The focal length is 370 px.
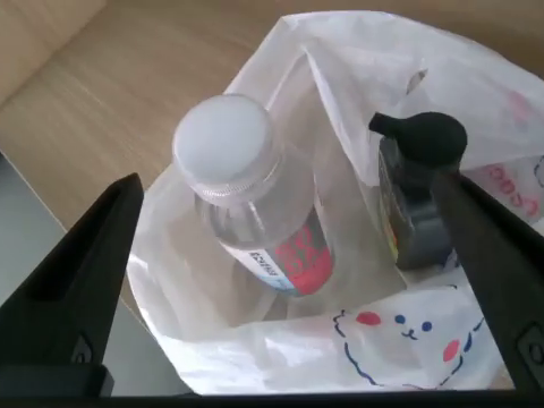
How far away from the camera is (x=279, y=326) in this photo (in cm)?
20.6

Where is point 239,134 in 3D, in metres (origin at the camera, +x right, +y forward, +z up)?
(-0.011, 0.124, 0.023)

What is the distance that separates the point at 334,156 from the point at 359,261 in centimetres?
9.3

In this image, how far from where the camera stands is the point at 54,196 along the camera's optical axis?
0.400 metres

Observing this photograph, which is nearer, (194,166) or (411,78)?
(194,166)

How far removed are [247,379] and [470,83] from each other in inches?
9.99

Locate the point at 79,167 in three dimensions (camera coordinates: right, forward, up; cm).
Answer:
(-21.8, 41.0, 4.2)

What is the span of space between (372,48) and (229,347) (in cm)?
24.7

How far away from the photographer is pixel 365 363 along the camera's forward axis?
197mm

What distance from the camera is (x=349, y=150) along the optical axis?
30.8 centimetres

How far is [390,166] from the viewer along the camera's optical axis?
20.0 centimetres

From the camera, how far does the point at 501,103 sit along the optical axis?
26.3 cm

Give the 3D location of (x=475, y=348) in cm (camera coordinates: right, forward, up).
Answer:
(11.0, 20.4, -7.8)

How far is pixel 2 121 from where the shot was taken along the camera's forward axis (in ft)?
1.583

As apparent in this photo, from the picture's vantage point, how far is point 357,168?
1.004ft

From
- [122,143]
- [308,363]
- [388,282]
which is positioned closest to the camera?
[308,363]

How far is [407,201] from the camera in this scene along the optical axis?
0.200m

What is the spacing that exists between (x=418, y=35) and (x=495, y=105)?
0.076 metres

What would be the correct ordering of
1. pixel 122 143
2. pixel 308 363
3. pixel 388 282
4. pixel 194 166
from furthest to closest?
pixel 122 143 > pixel 388 282 > pixel 308 363 > pixel 194 166

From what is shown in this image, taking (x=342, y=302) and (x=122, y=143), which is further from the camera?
(x=122, y=143)

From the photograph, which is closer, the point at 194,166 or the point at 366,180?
the point at 194,166

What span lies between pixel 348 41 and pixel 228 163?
22.7 cm

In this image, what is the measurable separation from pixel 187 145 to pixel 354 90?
22.2 cm
